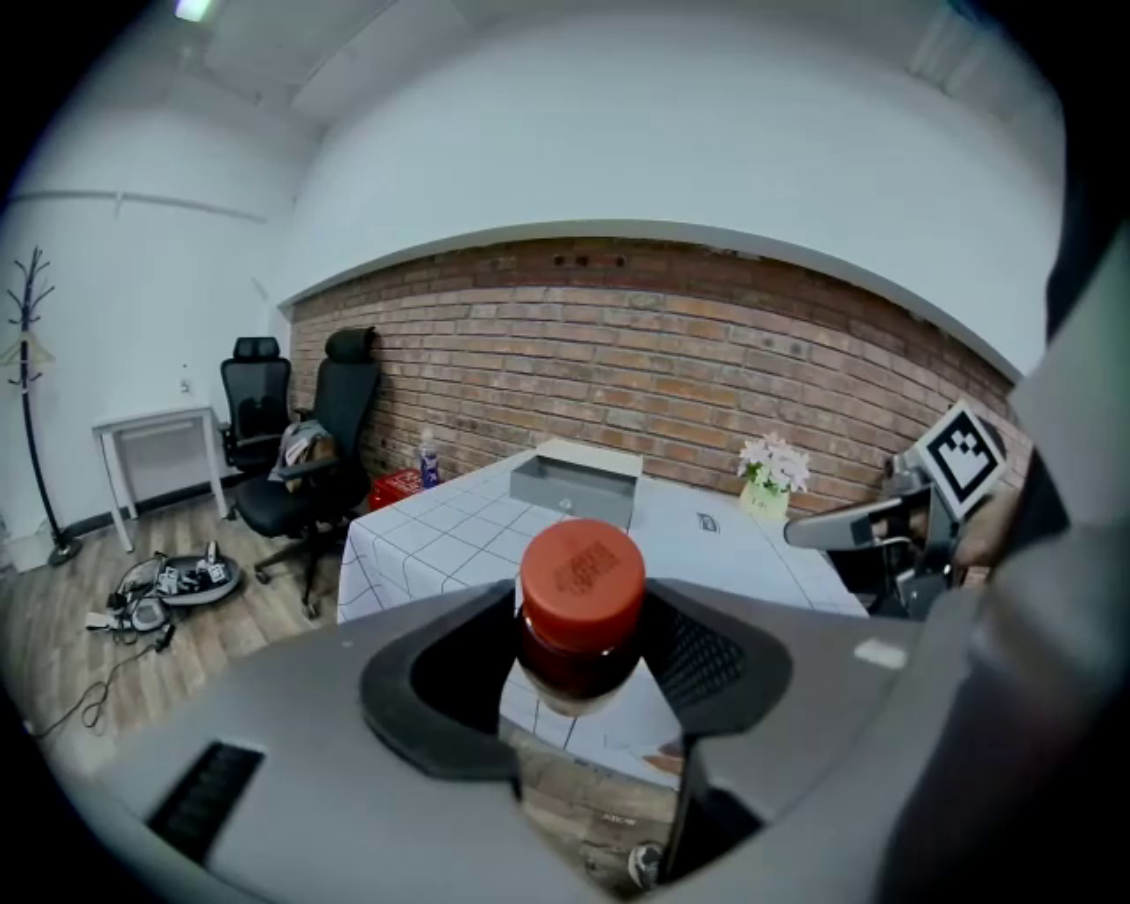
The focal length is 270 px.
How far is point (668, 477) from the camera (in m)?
0.761
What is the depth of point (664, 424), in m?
0.738
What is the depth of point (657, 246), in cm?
64.4
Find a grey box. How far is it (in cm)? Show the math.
Location: (535, 481)
Opposite edges: (510, 475), (632, 503)
Span in pixels = √((632 - 510)² + (503 - 475)²) = 125 px
True span ≈ 23.2 cm
Distance from the camera = focal length × true span / span in pixels = 270 × 23.2 / 125 = 50.1 cm
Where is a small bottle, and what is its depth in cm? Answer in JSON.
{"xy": [583, 569], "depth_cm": 7.8}
